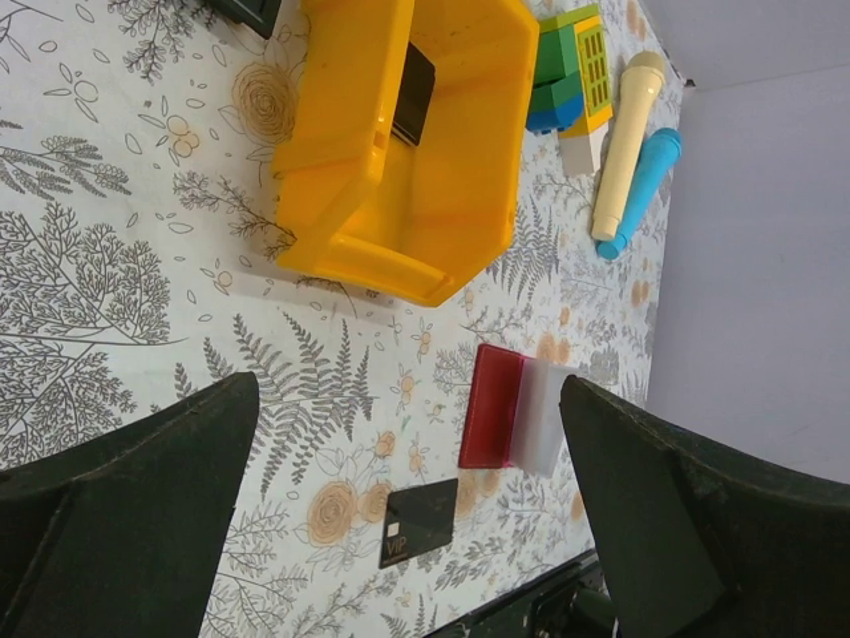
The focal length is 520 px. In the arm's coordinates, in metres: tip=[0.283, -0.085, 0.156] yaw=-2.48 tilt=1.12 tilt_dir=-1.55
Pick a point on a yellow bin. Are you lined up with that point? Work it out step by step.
Yellow bin: pixel (400, 160)
Going straight down, the gripper lands at: (172, 348)
Error right in the image ≈ 0.149 m
Error up in the image ≈ 0.112 m
Image right, in the arm's axes = (cos(yaw), sin(yaw)) = (cos(-2.48), sin(-2.48)) = (-0.789, -0.614)
Image up, in the arm's axes = (-sin(yaw), cos(yaw)) = (0.614, -0.789)
Move = error right * image right + error up * image up = 0.149 * (-0.789, -0.614) + 0.112 * (0.614, -0.789) = (-0.049, -0.180) m
Target = tip + move = (0.283, -0.085) + (-0.049, -0.180) = (0.234, -0.265) m
Distance to move = sqrt((-0.049)^2 + (-0.180)^2) = 0.187 m
Lined up (within 0.02 m)? 0.187 >= 0.02, so no
